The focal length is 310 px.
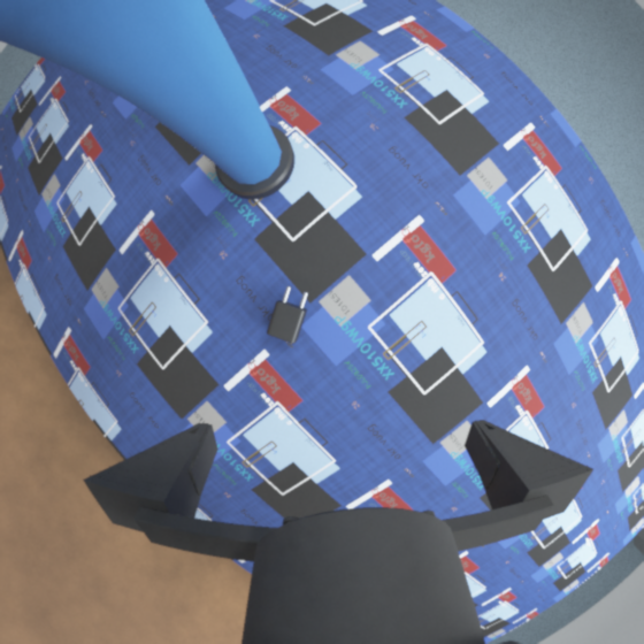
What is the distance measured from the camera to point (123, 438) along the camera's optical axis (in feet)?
1.241

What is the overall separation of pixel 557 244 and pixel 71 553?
33.03 inches

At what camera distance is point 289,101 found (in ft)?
1.003

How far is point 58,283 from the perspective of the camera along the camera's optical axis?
35.5cm

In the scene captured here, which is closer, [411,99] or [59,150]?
[411,99]

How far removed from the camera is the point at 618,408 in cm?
32.4

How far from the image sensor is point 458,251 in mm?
317

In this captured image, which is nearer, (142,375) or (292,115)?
(292,115)

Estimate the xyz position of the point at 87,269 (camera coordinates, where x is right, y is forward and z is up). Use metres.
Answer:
(-0.334, 0.349, 0.075)

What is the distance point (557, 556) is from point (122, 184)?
1002 mm

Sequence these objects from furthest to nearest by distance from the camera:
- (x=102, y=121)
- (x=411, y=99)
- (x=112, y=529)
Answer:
(x=112, y=529) → (x=102, y=121) → (x=411, y=99)

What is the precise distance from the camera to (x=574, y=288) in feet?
1.017

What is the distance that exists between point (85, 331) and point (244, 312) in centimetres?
26.1

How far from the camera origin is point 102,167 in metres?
0.329

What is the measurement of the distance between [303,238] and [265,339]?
120mm

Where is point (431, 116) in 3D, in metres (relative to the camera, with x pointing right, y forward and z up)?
(0.132, 0.297, 0.246)

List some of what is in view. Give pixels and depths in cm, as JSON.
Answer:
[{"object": "plug", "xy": [288, 319], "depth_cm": 31.2}]

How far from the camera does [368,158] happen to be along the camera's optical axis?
0.310 m
